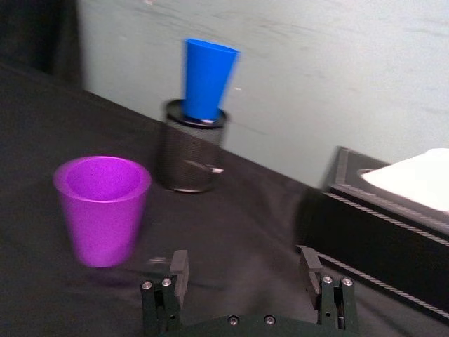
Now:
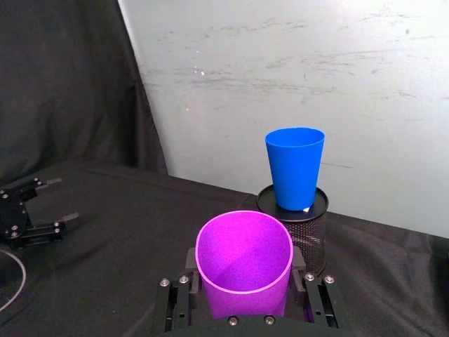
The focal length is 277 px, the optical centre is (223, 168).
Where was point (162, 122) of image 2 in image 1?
[90, 45]
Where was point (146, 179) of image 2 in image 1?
[55, 86]
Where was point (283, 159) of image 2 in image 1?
[199, 60]
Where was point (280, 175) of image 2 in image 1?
[193, 79]
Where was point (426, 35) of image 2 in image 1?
[349, 28]
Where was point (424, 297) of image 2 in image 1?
[286, 219]
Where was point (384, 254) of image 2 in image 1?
[267, 188]
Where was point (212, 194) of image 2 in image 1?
[126, 115]
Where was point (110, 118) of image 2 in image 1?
[25, 13]
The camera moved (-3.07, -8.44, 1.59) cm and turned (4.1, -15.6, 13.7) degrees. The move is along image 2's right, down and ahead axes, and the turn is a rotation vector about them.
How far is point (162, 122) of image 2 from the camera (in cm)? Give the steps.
In image 1: (90, 45)
Lens distortion: small
With the camera's turn undone = (90, 45) rotated by (-4.1, 15.6, -13.7) degrees = (156, 100)
Disparity in y = 100 − 122 = -22 px
Pixels from centre = 100 − 168 = -68 px
Depth = (focal length × move down − pixels from centre × move ahead) ÷ disparity = (277 × (-8.44) − (-68) × 1.59) ÷ (-22) = (-2337.88 − (-108.12)) ÷ (-22) = -2229.76 ÷ (-22) = 101.4 cm
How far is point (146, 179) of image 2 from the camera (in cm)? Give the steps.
In image 1: (55, 86)
Lens distortion: small
With the camera's turn undone = (55, 86) rotated by (-4.1, 15.6, -13.7) degrees = (136, 143)
Disparity in y = 143 − 179 = -36 px
Pixels from centre = 143 − 168 = -25 px
Depth = (focal length × move down − pixels from centre × move ahead) ÷ disparity = (277 × (-8.44) − (-25) × 1.59) ÷ (-36) = (-2337.88 − (-39.75)) ÷ (-36) = -2298.13 ÷ (-36) = 63.8 cm
